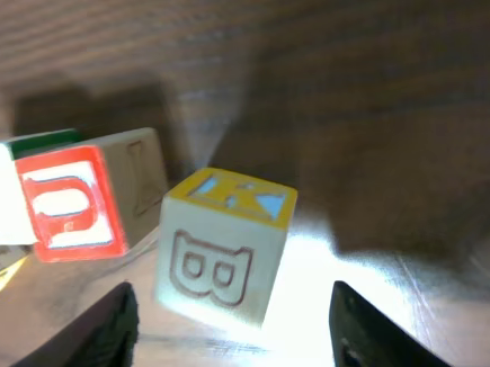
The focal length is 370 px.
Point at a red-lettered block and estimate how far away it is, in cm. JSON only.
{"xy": [94, 184], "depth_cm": 9.1}
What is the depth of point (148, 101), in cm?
11.3
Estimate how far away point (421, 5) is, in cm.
8.6
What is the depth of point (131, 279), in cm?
13.5
